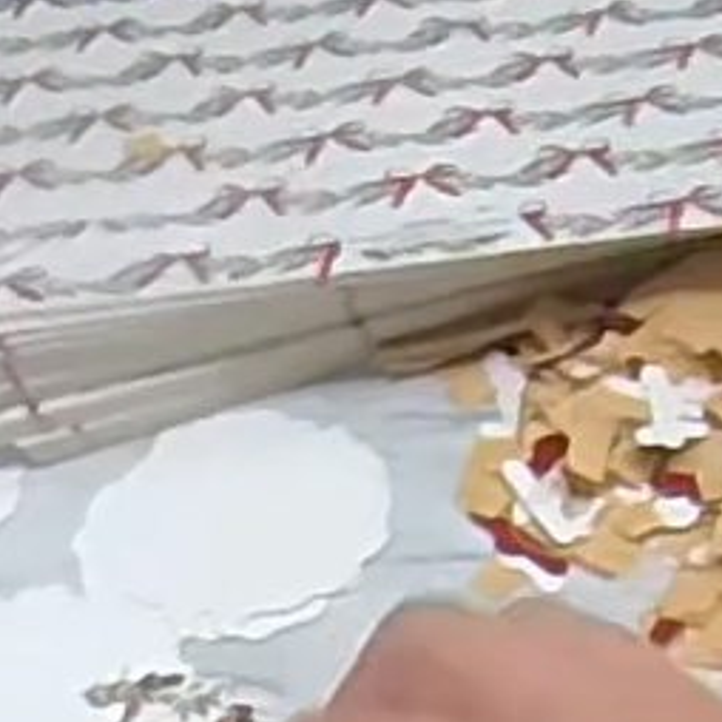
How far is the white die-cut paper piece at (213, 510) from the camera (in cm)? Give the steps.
Edges: (74, 537), (389, 535)
Real span ≈ 7.5 cm
Span in pixels = √((389 − 74)² + (537 − 535)²) = 315 px
Focal length ≈ 1760 px
Depth = focal length × real span ÷ span in pixels = 1760 × 7.5 ÷ 315 = 41.9 cm
